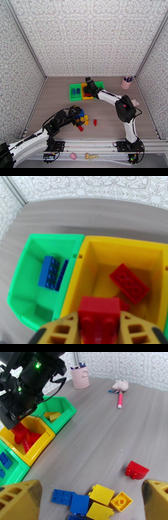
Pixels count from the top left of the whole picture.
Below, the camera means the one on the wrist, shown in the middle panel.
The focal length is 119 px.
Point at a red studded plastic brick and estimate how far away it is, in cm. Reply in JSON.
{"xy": [99, 310], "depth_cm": 7.5}
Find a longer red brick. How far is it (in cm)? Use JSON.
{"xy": [129, 283], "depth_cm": 18.0}
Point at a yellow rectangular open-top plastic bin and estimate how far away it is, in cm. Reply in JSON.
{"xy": [123, 241], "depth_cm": 15.3}
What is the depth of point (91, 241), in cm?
16.2
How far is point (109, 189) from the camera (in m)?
0.31
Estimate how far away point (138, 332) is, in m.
0.07
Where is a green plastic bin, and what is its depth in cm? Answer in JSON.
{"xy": [19, 285], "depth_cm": 17.2}
